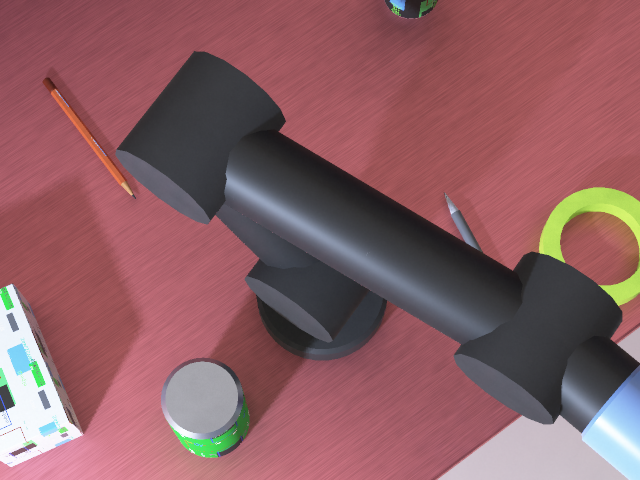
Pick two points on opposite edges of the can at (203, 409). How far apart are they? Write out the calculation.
Real span ≈ 6.4 cm
Endpoints: (173, 428), (241, 385)
Span in the image = √((241 - 173)² + (428 - 385)²) = 80 px
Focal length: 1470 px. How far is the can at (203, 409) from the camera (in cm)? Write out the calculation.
Distance = focal length × real span / span in the image = 1470 × 6.4 / 80 = 117.6 cm
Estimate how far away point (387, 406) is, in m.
1.30
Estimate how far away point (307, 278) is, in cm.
115.8
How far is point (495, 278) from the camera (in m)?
1.08
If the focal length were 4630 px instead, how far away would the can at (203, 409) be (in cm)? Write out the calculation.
Distance = focal length × real span / span in the image = 4630 × 6.4 / 80 = 370.4 cm
